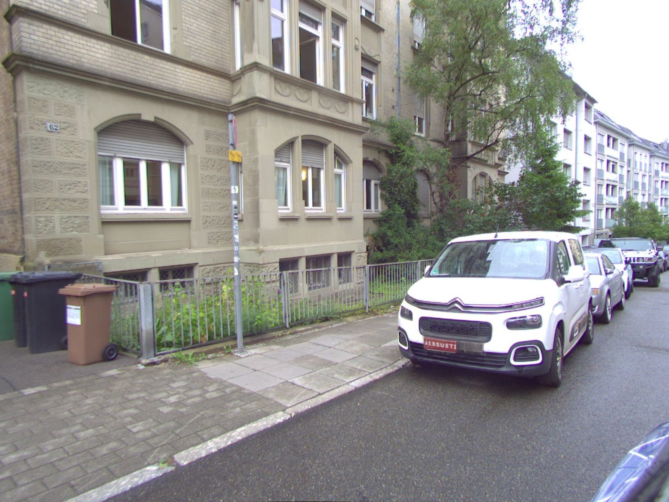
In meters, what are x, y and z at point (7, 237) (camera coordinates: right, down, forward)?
(-6.50, -0.25, 7.87)

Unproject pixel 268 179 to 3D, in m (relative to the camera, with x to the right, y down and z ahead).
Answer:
(-1.57, -1.62, 9.72)

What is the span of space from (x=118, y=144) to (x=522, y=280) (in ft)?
25.0

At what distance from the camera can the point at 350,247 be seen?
1224 cm

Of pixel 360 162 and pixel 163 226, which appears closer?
pixel 163 226

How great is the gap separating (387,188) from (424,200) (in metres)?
3.34

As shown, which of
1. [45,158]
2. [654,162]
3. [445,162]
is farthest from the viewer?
[654,162]

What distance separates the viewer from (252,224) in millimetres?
9758

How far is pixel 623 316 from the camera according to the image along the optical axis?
9519 millimetres

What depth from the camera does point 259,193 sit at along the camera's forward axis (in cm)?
956

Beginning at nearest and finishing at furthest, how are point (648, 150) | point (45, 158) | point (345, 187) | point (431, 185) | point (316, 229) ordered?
point (45, 158)
point (316, 229)
point (345, 187)
point (431, 185)
point (648, 150)

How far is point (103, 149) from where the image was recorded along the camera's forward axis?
7.85 m

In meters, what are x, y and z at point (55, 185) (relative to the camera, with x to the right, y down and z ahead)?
(-4.92, -1.10, 7.01)

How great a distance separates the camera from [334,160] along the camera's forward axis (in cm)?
1208

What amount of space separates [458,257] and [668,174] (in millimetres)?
84968

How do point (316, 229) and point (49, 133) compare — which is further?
point (316, 229)

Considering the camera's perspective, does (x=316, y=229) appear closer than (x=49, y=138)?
No

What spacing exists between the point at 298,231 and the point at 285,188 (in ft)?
3.71

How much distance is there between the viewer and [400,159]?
643 inches

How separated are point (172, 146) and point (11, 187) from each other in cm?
313

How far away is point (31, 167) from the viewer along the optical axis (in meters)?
6.71

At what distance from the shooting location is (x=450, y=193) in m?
16.2

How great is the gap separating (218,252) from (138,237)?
6.31 ft
